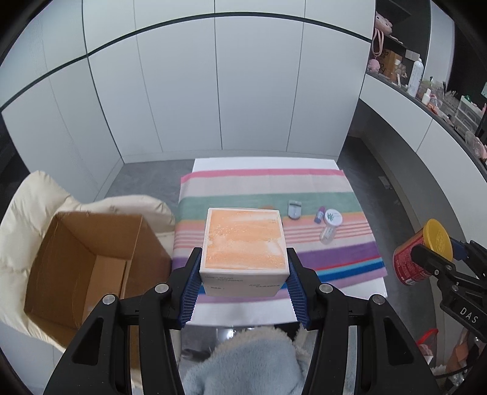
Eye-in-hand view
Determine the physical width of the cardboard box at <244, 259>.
1.9 inches

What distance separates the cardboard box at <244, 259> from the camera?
4.0 inches

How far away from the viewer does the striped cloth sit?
16.5 inches

